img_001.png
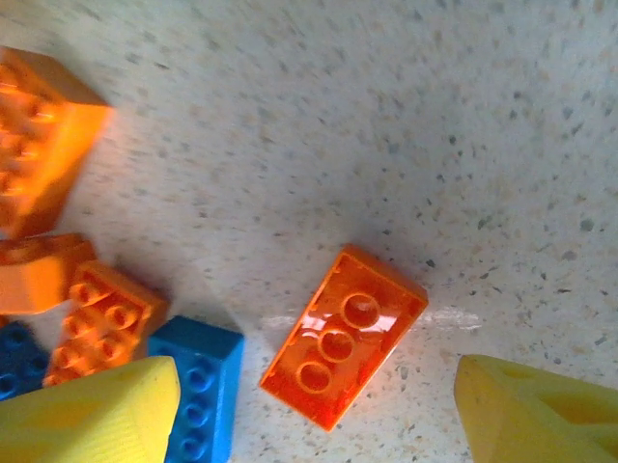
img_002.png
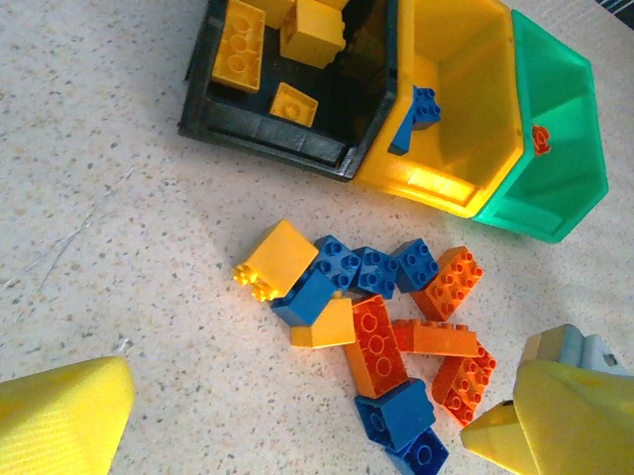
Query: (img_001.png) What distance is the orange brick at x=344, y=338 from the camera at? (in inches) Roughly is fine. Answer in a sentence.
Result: The image puts the orange brick at x=344, y=338 at a depth of 5 in.
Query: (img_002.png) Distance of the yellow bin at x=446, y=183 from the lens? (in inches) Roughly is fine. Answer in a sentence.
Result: The camera sees the yellow bin at x=446, y=183 at a depth of 12 in.
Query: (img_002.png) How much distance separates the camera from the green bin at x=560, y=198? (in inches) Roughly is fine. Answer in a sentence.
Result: The green bin at x=560, y=198 is at a depth of 15 in.
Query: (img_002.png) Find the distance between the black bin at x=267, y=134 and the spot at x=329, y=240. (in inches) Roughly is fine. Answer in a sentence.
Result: As the crow flies, the black bin at x=267, y=134 to the spot at x=329, y=240 is 3 in.
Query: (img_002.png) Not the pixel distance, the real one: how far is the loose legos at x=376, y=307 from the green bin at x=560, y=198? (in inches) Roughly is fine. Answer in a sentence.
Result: As the crow flies, the loose legos at x=376, y=307 to the green bin at x=560, y=198 is 9 in.
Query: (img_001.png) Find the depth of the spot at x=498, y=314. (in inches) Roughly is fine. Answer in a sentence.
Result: The spot at x=498, y=314 has a depth from the camera of 5 in.
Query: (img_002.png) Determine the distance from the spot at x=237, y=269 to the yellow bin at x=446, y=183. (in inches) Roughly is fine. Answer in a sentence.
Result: The segment joining the spot at x=237, y=269 and the yellow bin at x=446, y=183 has a length of 7 in.
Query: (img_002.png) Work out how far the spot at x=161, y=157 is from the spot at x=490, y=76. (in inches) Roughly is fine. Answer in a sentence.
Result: The actual distance between the spot at x=161, y=157 and the spot at x=490, y=76 is close to 11 in.
